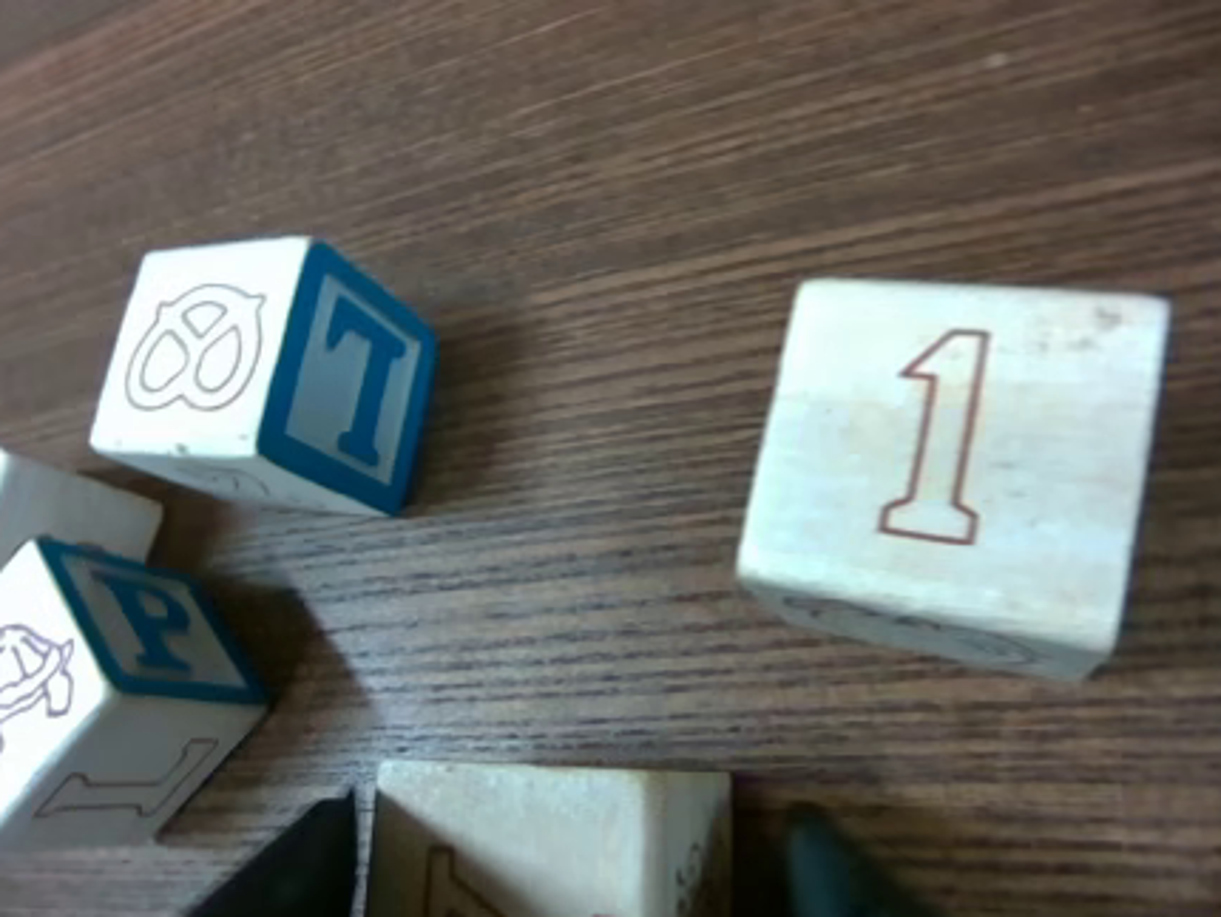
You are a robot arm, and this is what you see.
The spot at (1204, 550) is 0.0 in above the work surface.
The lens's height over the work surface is 4.4 in.
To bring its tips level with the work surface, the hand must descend 0.8 in.
